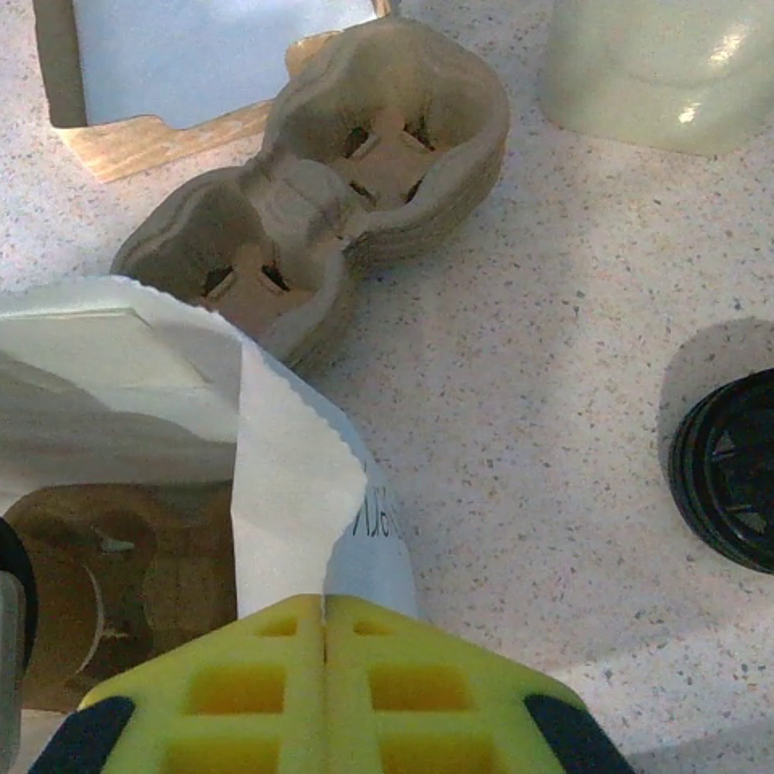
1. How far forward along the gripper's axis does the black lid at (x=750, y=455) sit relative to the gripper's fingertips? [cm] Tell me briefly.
17.2 centimeters in the pointing direction.
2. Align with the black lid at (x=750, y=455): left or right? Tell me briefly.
Right, judging by the image.
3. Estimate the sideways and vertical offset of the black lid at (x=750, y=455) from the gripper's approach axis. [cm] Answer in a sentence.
You'd move 19.3 centimeters right and 7.7 centimeters down.
